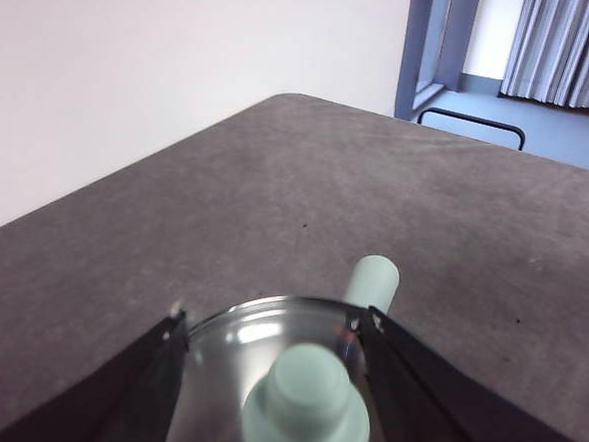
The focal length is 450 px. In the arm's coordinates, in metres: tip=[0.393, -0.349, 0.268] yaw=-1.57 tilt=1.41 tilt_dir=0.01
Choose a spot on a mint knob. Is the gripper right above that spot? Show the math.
Mint knob: at (305, 408)
Spot straight below the gripper: (283, 431)
Gap right in the image ≈ 0.008 m
Gap up in the image ≈ 0.003 m
Image right, in the arm's axes = (cos(yaw), sin(yaw)) = (cos(-1.57), sin(-1.57)) = (0.001, -1.000)
Image up, in the arm's axes = (-sin(yaw), cos(yaw)) = (1.000, 0.001)
Move = gap right * image right + gap up * image up = 0.008 * (0.001, -1.000) + 0.003 * (1.000, 0.001) = (0.003, -0.008) m
New position = tip + move = (0.393, -0.349) + (0.003, -0.008) = (0.396, -0.357) m
Length of the move = sqrt(0.003^2 + (-0.008)^2) = 0.009 m
Lined up (within 0.02 m)? 0.009 < 0.02, so yes
